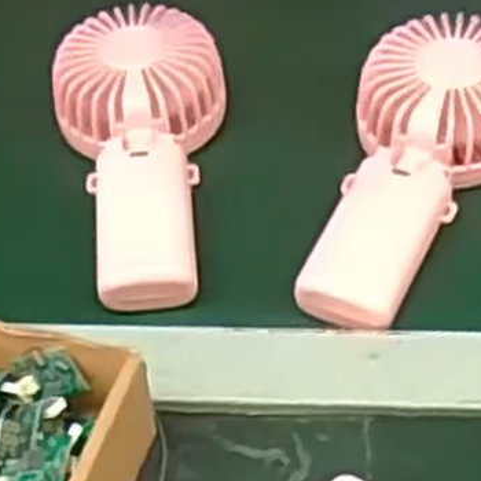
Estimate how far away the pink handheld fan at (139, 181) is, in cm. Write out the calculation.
Opposite edges: (143, 3), (143, 311)
True size ≈ 14.8 cm
Size in pixels = 311 − 3 = 308 px
Focal length ≈ 1060 px
Distance = focal length × true size / size in pixels = 1060 × 14.8 / 308 = 50.9 cm
